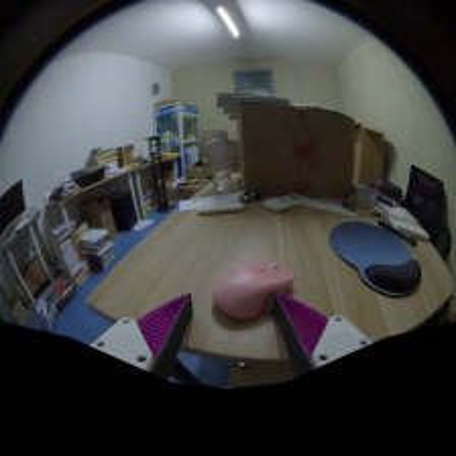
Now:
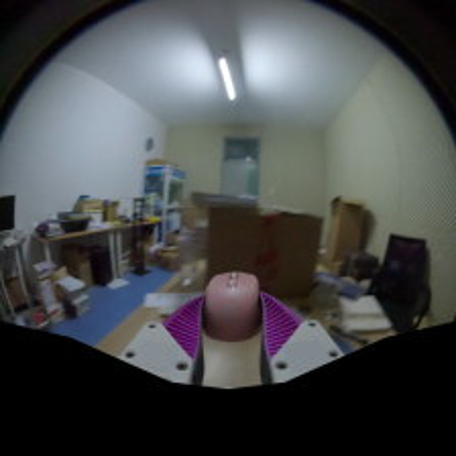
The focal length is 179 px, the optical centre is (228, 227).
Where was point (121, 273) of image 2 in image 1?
[144, 214]
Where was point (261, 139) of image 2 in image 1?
[273, 71]
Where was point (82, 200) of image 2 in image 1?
[95, 153]
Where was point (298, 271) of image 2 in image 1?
[337, 168]
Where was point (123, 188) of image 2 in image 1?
[135, 133]
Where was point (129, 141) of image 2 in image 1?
[134, 90]
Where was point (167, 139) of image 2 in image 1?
[174, 81]
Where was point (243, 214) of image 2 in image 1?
[277, 106]
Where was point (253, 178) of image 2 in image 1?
hidden
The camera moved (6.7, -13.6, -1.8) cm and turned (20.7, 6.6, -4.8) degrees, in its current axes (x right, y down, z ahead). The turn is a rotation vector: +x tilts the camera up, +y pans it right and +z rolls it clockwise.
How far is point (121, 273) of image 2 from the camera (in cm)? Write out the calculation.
Same point in image 1: (144, 214)
Lens distortion: too large to triangulate
Depth ~ 217.1 cm
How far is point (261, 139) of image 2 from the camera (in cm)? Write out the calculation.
Same point in image 1: (273, 71)
Lens distortion: too large to triangulate
Depth ~ 373.2 cm
